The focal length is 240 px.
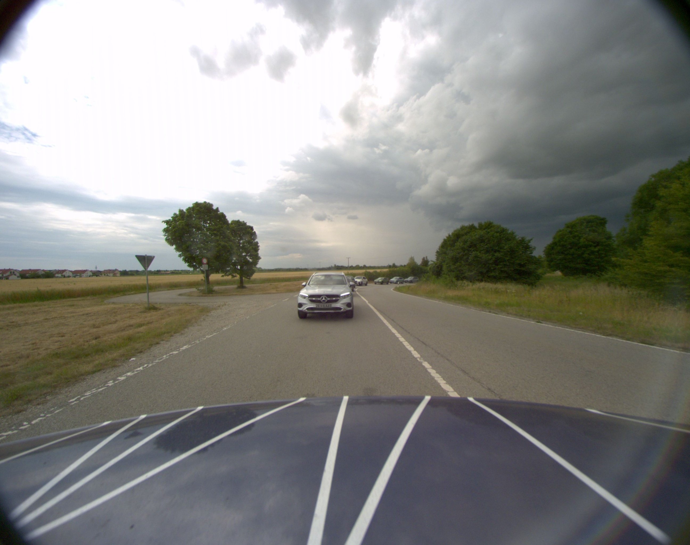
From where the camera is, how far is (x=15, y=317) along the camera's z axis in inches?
437

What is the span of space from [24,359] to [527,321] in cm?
1370

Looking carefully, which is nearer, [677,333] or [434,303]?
[677,333]

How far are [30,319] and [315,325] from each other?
1313 centimetres

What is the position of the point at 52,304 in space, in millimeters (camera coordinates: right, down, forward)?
(-19669, 1963, 16187)

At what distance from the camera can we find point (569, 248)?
37.9 meters

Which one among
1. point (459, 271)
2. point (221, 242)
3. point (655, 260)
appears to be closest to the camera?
point (655, 260)

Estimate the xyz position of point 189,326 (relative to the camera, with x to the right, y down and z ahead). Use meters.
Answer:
(-5.39, 1.76, 8.31)

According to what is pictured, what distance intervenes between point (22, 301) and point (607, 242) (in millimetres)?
62781

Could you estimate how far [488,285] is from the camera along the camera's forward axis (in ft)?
66.5

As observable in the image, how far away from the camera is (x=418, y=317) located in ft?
30.1

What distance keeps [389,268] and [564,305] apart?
194 ft

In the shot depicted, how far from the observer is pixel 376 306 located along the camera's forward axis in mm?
12168

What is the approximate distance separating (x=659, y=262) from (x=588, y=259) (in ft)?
131

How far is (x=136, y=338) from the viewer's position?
670 centimetres

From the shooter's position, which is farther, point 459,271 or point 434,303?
point 459,271

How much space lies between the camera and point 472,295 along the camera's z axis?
17.4 m

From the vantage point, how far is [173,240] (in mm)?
20232

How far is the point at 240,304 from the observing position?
573 inches

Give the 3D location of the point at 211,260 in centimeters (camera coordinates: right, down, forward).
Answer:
(-1179, -129, 2120)

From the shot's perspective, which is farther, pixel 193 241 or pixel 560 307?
pixel 193 241

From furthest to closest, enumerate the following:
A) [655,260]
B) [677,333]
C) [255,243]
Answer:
[255,243] → [655,260] → [677,333]

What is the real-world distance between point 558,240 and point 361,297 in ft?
128
